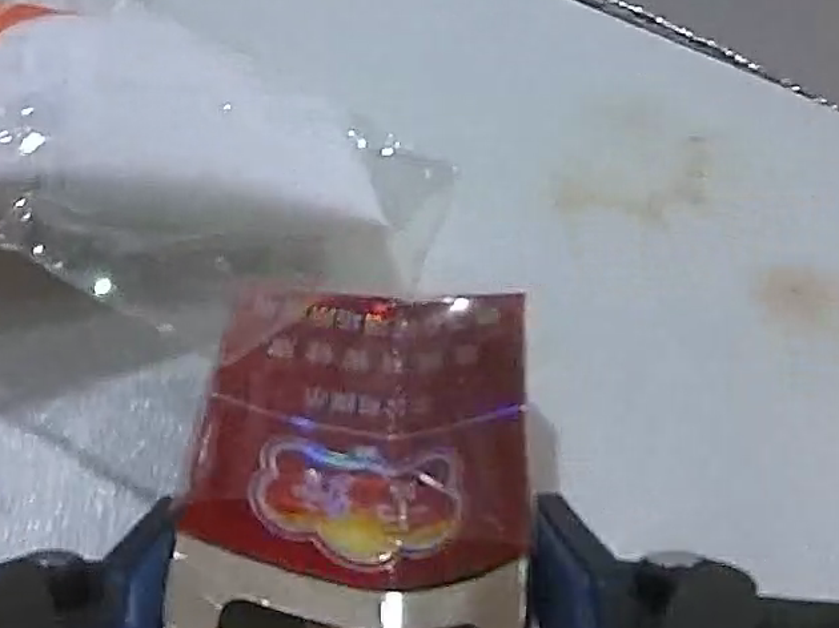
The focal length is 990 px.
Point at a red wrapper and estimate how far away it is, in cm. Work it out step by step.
Pixel: (358, 451)
Opposite edges: (198, 436), (524, 443)
Size in the image = √((524 - 198)² + (443 - 436)²) = 326 px
True size ≈ 4.5 cm
Depth = focal length · true size / size in the image = 990 · 4.5 / 326 = 13.7 cm
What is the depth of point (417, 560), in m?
0.117
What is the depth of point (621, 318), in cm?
21.4
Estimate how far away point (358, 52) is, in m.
0.298
